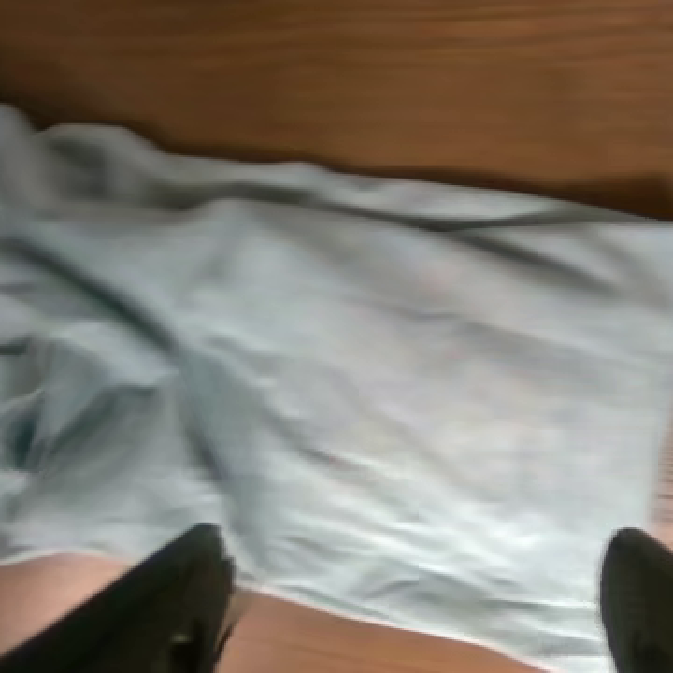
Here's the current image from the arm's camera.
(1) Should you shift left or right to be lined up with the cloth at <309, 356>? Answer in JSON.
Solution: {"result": "left"}
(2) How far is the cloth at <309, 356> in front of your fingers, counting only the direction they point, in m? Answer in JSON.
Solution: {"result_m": 0.14}
